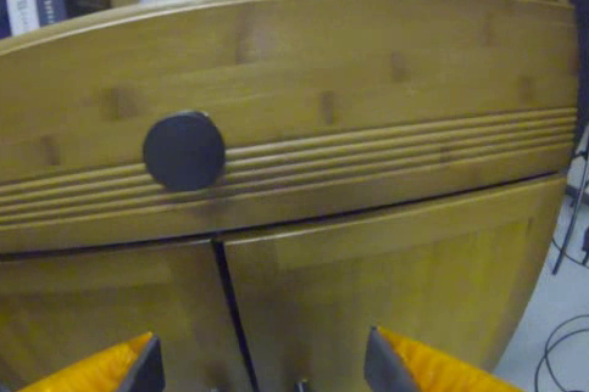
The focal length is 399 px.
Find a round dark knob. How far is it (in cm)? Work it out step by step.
Location: (183, 152)
Edge pixels: (142, 151), (224, 151)
Apparent size = 224 - 142 = 82 px
Real size ~ 4.1 cm
Distance from the camera = focal length * real size / apparent size = 399 * 4.1 / 82 = 19.9 cm
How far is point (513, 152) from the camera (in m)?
0.23
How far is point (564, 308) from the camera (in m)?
0.77
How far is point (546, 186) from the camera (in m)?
0.25
